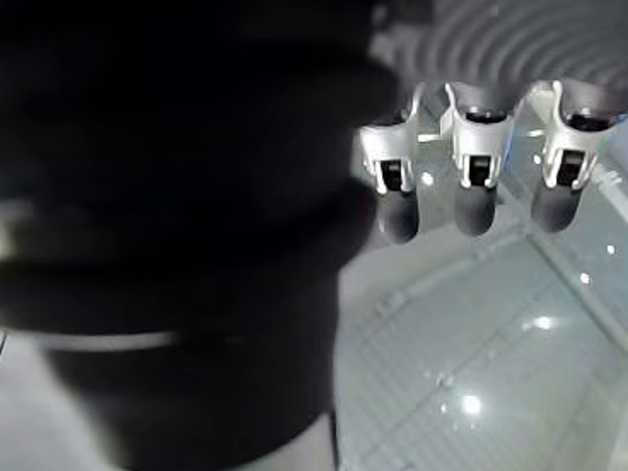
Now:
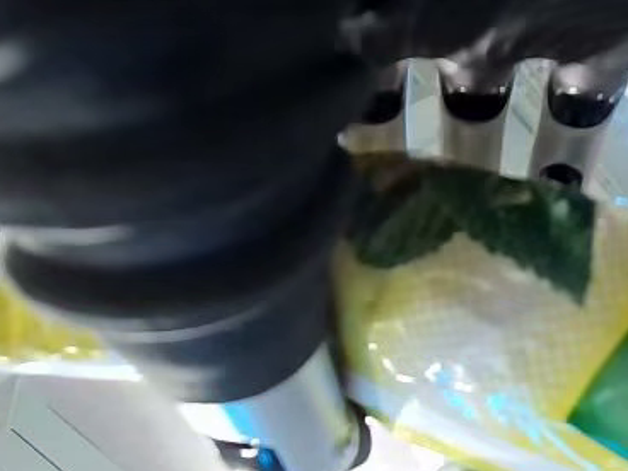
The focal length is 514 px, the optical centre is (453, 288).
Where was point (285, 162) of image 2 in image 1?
on the gripper
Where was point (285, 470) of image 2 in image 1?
on the gripper
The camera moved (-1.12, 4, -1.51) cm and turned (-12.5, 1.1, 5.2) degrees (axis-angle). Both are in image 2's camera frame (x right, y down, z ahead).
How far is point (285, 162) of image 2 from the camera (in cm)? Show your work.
Match in image 1: it moves with the camera, so can't triangulate
Depth ~ 6.0 cm
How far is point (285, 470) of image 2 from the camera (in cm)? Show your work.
Match in image 1: it moves with the camera, so can't triangulate
Depth ~ 10.0 cm
